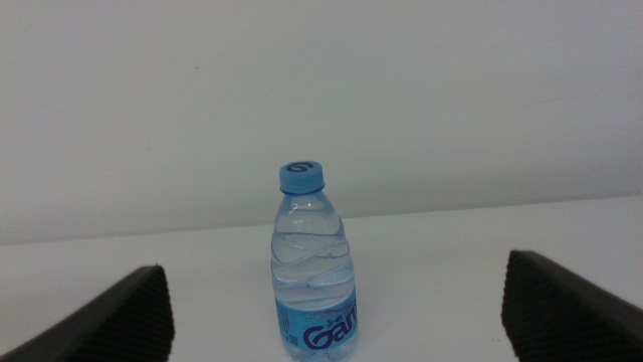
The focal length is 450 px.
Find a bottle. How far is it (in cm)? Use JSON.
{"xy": [313, 281], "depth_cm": 32.3}
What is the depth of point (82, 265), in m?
0.54
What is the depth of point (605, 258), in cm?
47.1
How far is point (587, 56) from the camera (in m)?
0.58
